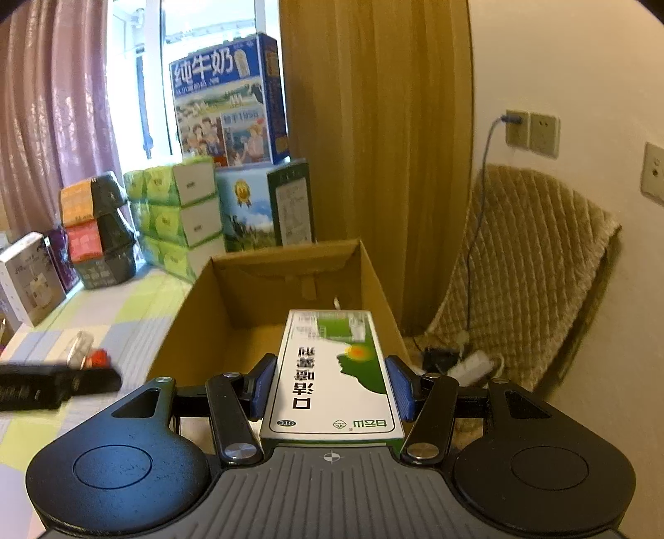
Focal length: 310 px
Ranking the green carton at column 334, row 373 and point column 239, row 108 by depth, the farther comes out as point column 239, row 108.
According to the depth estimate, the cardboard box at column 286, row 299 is 17.7 inches from the camera.
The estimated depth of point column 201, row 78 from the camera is 19.2 inches.
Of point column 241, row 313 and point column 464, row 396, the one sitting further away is point column 241, row 313.
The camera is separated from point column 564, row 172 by 18.3 inches.
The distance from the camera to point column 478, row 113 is 26.8 inches.
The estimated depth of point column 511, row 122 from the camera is 22.0 inches.
